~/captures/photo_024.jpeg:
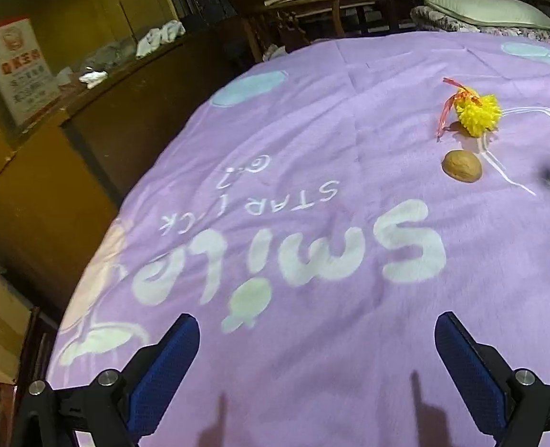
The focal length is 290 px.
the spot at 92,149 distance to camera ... 35.4 cm
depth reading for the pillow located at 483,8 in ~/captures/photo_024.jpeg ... 78.2 cm
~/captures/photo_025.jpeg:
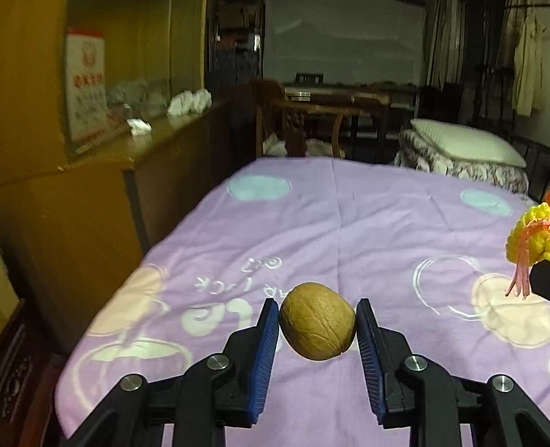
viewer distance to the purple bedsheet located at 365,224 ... 54.3 cm
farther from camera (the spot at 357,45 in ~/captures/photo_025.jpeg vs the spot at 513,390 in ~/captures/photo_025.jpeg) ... the spot at 357,45 in ~/captures/photo_025.jpeg
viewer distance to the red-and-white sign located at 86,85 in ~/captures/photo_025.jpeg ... 48.1 cm
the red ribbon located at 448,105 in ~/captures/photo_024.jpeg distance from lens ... 22.8 cm
